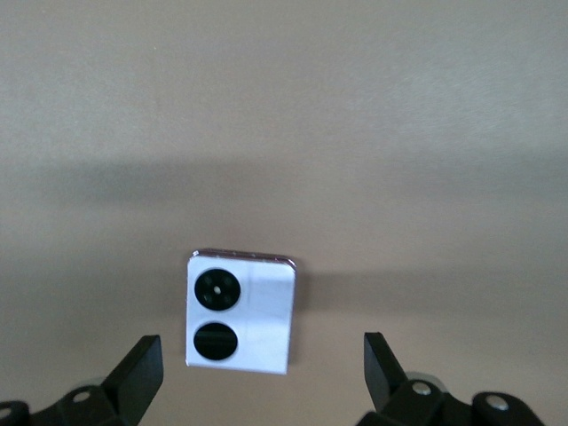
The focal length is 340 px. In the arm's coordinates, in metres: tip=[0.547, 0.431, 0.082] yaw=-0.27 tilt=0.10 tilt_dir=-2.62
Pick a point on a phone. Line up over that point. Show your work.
Phone: pixel (241, 311)
Where the gripper would land: (275, 287)
Gap right in the image ≈ -0.023 m
Gap up in the image ≈ -0.017 m
Image right, in the arm's axes = (cos(yaw), sin(yaw)) = (cos(-0.27), sin(-0.27)) = (0.964, -0.267)
Image up, in the arm's axes = (-sin(yaw), cos(yaw)) = (0.267, 0.964)
Move = gap right × image right + gap up × image up = -0.023 × (0.964, -0.267) + (-0.017) × (0.267, 0.964) = (-0.027, -0.010) m
Goal = tip + move = (0.547, 0.431) + (-0.027, -0.010) = (0.520, 0.421) m
Length of the move = √((-0.027)² + (-0.010)²) = 0.029 m
Lined up to begin with (within 0.02 m)? 0.029 ≥ 0.02, so no
